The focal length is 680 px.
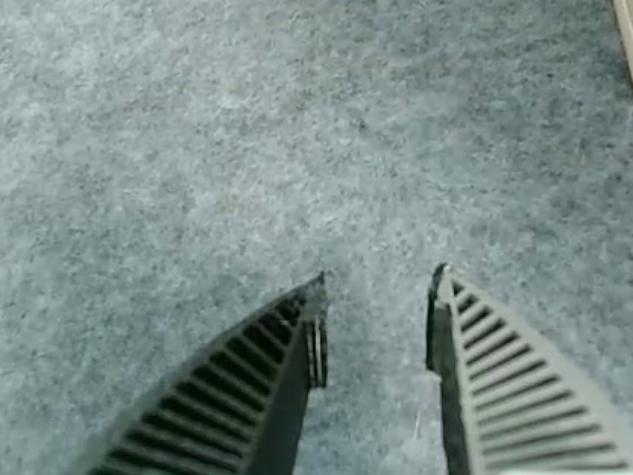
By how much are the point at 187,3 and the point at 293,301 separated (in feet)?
0.45

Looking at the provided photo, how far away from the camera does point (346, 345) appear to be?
0.17 m

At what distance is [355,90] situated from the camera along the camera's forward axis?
0.630 feet

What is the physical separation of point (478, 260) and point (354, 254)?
0.03 metres

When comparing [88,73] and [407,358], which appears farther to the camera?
[88,73]

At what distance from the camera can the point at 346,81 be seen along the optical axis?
0.19 meters

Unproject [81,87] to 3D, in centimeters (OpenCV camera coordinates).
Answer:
(-7.6, -4.9, 22.4)

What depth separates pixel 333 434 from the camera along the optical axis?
0.16 meters

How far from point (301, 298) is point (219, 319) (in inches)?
2.15

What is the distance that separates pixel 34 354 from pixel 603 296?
0.480ft

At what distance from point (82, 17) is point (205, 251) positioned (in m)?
0.10

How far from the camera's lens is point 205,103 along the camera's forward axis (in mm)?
207

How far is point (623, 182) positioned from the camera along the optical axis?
0.525 feet

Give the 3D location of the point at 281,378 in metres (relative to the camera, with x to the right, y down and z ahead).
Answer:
(-0.005, 0.021, 0.107)

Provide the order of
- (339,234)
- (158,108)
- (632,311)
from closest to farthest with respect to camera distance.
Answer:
(632,311), (339,234), (158,108)

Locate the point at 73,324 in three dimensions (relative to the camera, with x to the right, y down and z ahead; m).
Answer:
(-0.065, 0.023, 0.192)

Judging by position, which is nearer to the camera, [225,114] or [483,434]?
[483,434]

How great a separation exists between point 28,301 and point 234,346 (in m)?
0.11

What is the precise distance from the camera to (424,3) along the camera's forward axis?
0.20 metres

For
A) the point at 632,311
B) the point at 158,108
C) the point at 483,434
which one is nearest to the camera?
the point at 483,434

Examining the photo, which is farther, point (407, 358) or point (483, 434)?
point (407, 358)

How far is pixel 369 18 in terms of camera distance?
20.0cm

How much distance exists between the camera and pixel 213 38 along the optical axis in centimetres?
21.5
